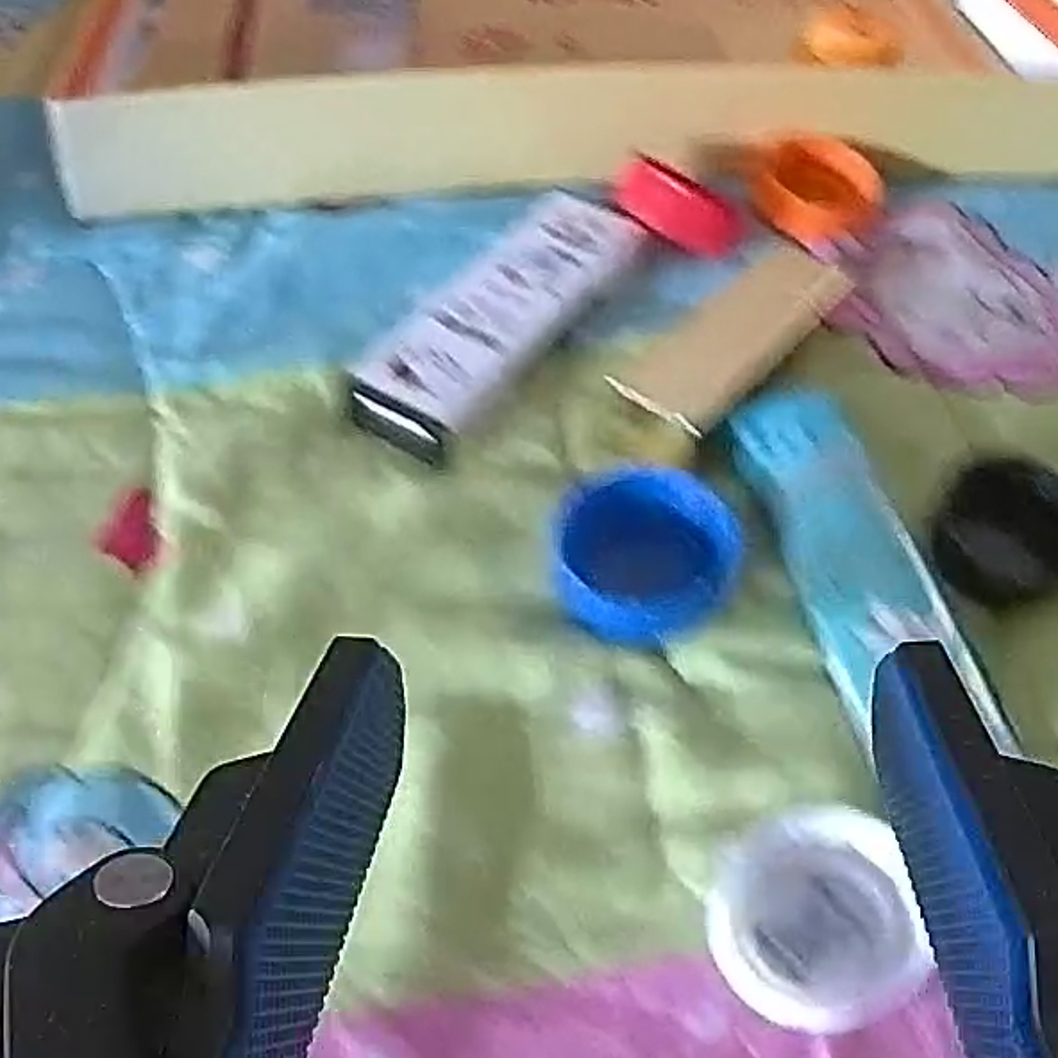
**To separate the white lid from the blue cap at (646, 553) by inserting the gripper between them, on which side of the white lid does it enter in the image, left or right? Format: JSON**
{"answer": "left"}

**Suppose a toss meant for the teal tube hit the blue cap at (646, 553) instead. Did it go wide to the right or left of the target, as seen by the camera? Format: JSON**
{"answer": "left"}

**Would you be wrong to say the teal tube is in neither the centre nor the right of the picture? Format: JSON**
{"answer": "yes"}

